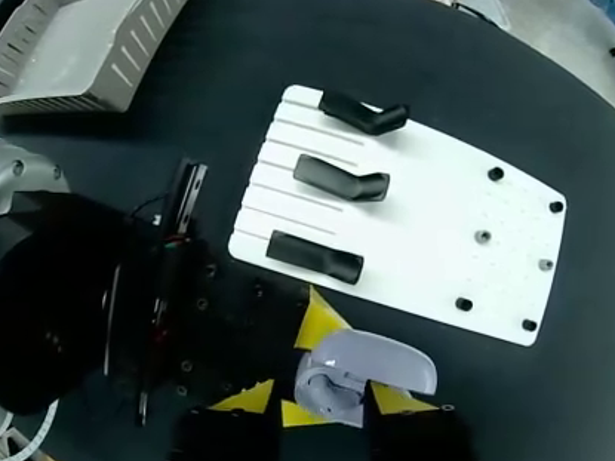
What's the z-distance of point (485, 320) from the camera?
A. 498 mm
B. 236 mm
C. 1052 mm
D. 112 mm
B
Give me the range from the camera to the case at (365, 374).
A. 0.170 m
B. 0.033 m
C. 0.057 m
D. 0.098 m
D
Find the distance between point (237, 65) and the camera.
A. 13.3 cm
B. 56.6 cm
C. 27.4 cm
C
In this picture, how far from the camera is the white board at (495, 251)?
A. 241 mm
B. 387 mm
A
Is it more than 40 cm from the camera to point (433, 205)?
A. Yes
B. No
B
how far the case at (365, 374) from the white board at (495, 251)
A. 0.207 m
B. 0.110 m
A
